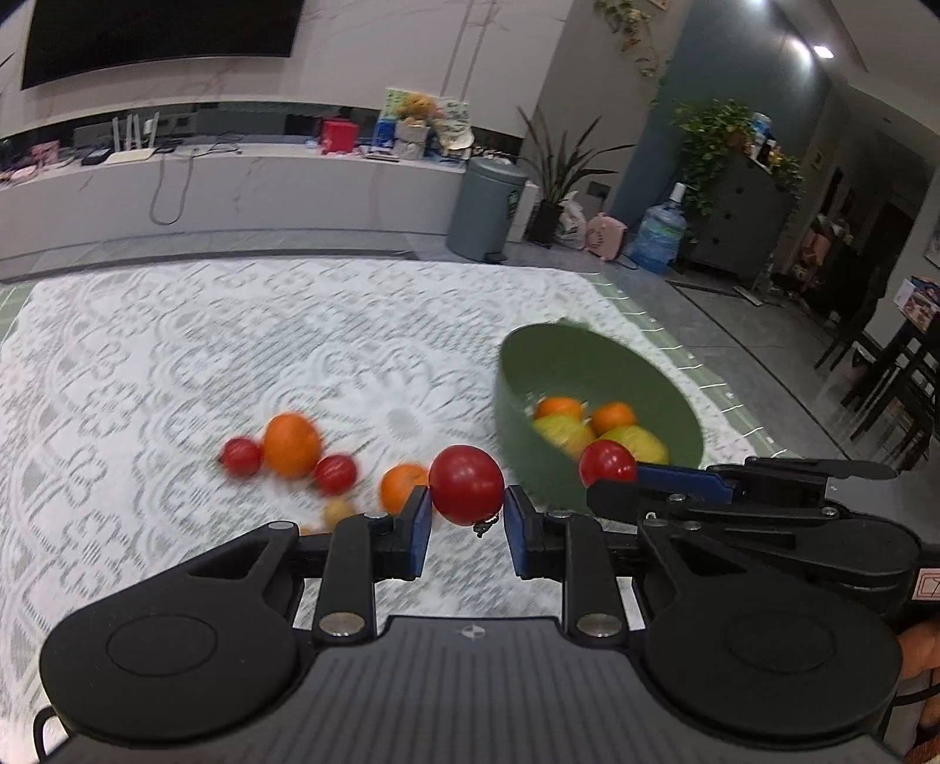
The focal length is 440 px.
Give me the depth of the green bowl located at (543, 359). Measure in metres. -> 0.434 metres
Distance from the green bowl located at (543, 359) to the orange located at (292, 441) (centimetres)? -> 25.4 centimetres
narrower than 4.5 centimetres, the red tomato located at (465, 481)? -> Yes
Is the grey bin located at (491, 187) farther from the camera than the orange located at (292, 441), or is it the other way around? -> The grey bin
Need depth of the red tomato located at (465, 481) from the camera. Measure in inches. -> 5.8 inches
